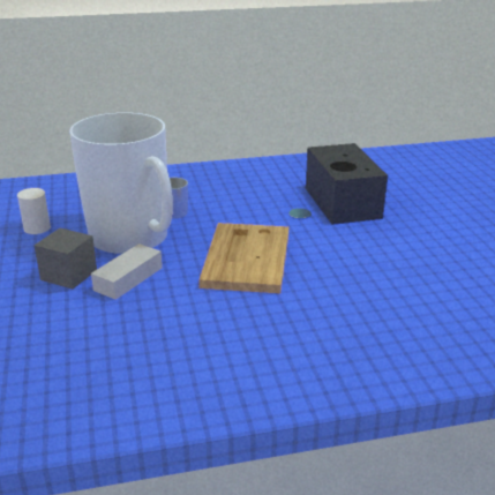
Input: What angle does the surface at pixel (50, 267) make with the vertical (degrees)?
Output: 0
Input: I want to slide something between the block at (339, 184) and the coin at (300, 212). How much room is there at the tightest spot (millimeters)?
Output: 14
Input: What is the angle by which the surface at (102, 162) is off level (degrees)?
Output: 89
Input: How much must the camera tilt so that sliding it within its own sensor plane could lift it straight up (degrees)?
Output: 29
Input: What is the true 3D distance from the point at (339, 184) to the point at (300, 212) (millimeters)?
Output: 64
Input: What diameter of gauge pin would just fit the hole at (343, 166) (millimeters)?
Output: 30
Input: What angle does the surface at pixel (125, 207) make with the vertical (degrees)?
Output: 3
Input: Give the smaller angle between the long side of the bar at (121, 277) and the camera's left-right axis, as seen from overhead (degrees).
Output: 57
